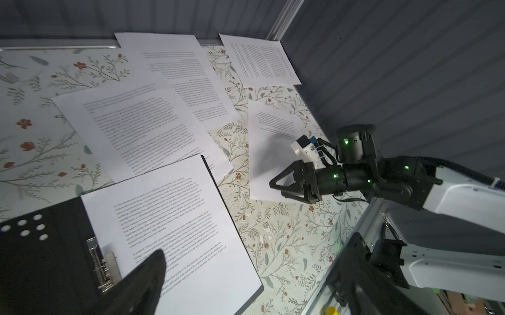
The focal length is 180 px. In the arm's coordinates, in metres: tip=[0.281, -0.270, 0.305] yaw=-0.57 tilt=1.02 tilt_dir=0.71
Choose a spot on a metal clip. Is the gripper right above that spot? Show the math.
Metal clip: pixel (106, 266)
Where the gripper would land: (181, 259)
Gap right in the image ≈ -0.111 m
Gap up in the image ≈ -0.007 m
Image right, in the arm's axes = (cos(yaw), sin(yaw)) = (cos(-0.57), sin(-0.57)) = (0.842, -0.540)
Image up, in the arm's axes = (-sin(yaw), cos(yaw)) = (0.540, 0.842)
Move = gap right × image right + gap up × image up = -0.111 × (0.842, -0.540) + (-0.007) × (0.540, 0.842) = (-0.097, 0.054) m
Goal = tip + move = (0.281, -0.270) + (-0.097, 0.054) = (0.184, -0.216) m
Distance to move = √((-0.097)² + 0.054²) = 0.111 m
Lined up (within 0.02 m)? 0.111 ≥ 0.02, so no
